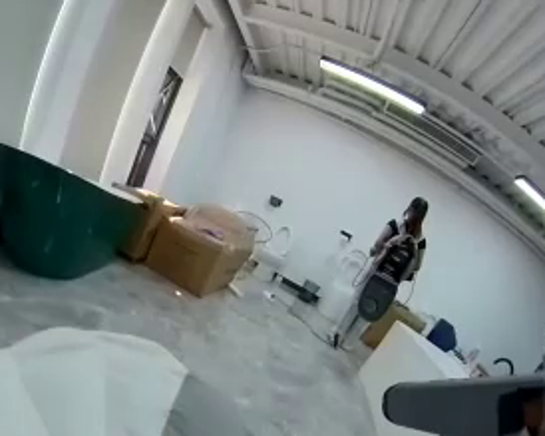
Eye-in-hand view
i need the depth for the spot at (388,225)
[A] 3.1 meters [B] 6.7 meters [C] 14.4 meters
A
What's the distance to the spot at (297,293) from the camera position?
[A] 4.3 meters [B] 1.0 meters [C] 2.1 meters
A
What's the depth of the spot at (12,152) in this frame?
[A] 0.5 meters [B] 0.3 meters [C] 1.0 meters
C
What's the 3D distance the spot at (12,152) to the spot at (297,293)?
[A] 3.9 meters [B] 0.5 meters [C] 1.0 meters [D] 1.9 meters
A
